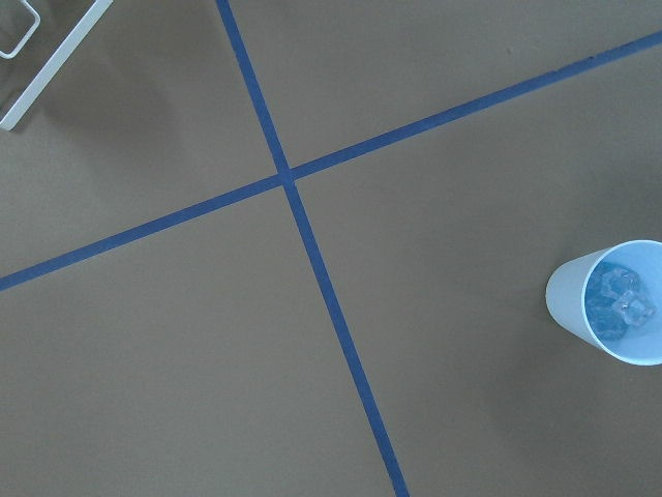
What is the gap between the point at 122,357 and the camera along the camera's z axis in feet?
1.27

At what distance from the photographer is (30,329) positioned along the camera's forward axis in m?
0.39

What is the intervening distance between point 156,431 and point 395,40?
1.213 ft

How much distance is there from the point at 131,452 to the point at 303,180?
258mm

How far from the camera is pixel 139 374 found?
38.7 cm

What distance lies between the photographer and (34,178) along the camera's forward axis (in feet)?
1.31

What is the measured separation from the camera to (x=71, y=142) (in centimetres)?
39.9

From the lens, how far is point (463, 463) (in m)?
0.38

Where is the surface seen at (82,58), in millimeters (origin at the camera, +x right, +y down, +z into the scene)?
(-209, -161, 402)

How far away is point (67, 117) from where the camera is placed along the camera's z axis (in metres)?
0.40

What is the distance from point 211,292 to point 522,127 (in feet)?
0.93

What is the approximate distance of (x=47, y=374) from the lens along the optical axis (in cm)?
38.9

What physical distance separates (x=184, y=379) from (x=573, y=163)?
35.6 centimetres

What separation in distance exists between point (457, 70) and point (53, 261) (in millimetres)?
365

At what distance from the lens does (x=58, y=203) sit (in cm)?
39.6

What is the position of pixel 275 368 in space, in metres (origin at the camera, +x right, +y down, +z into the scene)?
(-0.044, 0.093, 0.383)

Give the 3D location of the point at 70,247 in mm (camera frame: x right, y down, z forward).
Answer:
(-214, -3, 394)

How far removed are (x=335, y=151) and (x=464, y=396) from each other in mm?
220
